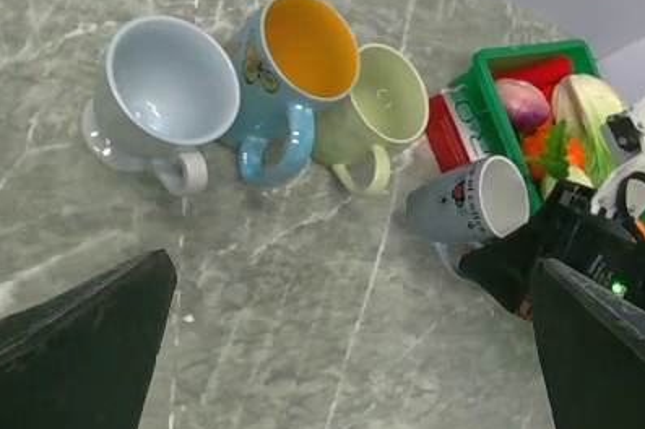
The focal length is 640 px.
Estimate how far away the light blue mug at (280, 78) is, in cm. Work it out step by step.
Real span ~ 12.9 cm
Edge pixels: (237, 151), (326, 3)
Span in pixels = sqrt((326 - 237)**2 + (151 - 3)**2) = 173 px
Depth = focal length * real span / span in pixels = 640 * 12.9 / 173 = 47.7 cm
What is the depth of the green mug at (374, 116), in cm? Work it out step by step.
Real span ~ 11.8 cm
Edge pixels: (336, 177), (410, 62)
Span in pixels = sqrt((410 - 336)**2 + (177 - 62)**2) = 137 px
Depth = focal length * real span / span in pixels = 640 * 11.8 / 137 = 55.1 cm
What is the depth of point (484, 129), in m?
0.668
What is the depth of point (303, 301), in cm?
51.7
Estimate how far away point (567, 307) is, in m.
0.122
